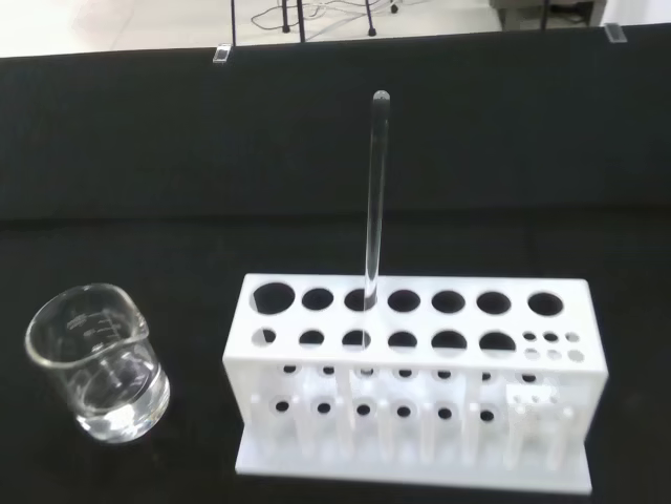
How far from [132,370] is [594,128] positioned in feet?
1.689

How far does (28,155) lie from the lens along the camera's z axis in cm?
72.2

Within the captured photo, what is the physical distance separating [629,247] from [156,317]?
1.333 ft

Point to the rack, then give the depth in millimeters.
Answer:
(419, 357), 382 millimeters

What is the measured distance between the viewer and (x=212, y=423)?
46.4 centimetres

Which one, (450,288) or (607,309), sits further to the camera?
(607,309)

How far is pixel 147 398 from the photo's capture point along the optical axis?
45.0cm

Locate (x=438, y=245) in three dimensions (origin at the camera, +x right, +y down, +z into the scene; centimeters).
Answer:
(9.0, -0.7, 57.2)

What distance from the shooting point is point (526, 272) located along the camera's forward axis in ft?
1.777

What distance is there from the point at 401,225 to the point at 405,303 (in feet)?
0.597

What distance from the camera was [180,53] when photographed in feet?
2.830

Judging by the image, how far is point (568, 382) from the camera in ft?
1.232

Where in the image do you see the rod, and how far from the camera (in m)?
(374, 200), 0.344 m

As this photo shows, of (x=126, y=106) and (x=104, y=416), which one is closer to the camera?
(x=104, y=416)

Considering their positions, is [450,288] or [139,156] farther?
[139,156]

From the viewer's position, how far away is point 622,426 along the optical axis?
0.438 m

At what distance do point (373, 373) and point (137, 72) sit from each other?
1.836 ft

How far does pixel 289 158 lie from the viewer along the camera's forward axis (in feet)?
2.234

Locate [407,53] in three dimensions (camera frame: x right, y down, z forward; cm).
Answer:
(8.7, -25.3, 81.3)
